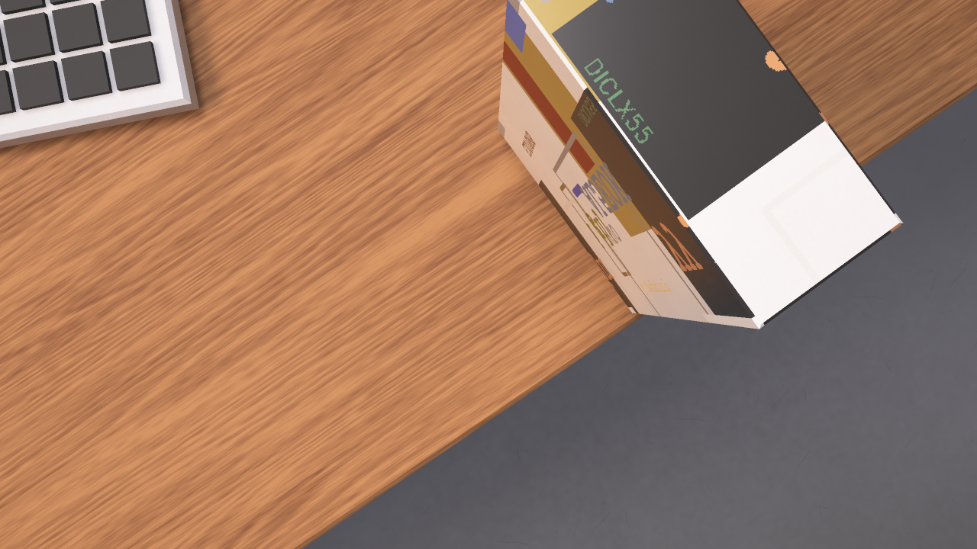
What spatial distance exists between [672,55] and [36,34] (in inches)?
10.56

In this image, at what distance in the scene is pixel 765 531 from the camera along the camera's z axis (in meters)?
1.178

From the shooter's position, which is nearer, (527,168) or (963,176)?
(527,168)

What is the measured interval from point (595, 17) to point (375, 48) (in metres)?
0.189

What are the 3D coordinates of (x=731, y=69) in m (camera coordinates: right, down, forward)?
(0.052, -0.044, 0.196)

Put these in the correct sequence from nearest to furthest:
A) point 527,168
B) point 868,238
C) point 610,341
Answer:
point 868,238
point 527,168
point 610,341

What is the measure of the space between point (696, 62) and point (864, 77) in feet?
0.678

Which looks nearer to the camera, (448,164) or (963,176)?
(448,164)

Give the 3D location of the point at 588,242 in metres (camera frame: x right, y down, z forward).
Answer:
(0.038, -0.012, 0.347)

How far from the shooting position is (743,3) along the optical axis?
37.0 centimetres

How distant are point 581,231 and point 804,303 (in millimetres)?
921

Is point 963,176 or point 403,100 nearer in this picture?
point 403,100

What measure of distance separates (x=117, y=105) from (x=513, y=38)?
197 mm

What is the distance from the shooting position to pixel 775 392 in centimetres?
118.2

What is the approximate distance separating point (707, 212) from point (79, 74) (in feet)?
0.869

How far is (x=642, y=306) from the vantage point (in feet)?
1.083

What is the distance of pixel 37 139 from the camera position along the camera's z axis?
1.192 feet

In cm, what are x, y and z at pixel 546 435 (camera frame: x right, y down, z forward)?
(7.5, 20.8, 118.0)

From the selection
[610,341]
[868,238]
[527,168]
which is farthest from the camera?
[610,341]

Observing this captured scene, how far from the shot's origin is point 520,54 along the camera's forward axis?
0.232 m

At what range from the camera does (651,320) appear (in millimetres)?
1183

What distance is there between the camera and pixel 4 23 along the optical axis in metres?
0.352

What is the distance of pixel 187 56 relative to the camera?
36.4cm
